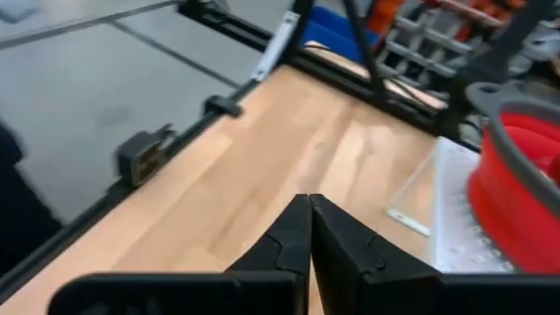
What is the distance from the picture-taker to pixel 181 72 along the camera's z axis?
2.04 metres

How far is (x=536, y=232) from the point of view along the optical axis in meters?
0.21

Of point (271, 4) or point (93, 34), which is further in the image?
point (271, 4)

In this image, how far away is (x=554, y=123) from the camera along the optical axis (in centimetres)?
30.9

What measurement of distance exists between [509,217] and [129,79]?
1967mm

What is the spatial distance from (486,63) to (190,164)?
51.8cm

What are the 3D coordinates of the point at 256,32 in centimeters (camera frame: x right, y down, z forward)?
(-5.4, -27.8, 70.6)

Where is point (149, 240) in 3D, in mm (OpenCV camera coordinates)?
(-132, 85, 324)

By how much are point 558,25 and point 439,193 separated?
6.817 feet

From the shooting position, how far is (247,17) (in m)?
2.95

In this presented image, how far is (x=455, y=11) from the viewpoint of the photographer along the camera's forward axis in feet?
6.07

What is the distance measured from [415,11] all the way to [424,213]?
1929mm

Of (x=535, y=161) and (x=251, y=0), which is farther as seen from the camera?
(x=251, y=0)

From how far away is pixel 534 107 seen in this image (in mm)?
301

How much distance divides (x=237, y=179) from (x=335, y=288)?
0.35m

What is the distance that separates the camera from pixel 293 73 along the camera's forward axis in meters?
0.67

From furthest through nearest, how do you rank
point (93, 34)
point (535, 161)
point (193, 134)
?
point (93, 34) → point (193, 134) → point (535, 161)

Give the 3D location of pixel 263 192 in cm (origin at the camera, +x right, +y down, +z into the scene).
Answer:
(-2.2, 4.5, 41.4)

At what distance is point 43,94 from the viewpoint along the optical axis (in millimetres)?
1555

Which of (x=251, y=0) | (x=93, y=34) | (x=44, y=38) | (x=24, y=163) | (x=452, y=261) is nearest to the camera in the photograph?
(x=452, y=261)

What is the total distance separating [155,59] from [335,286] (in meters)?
2.24

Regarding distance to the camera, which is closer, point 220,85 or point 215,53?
point 220,85

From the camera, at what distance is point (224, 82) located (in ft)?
6.83
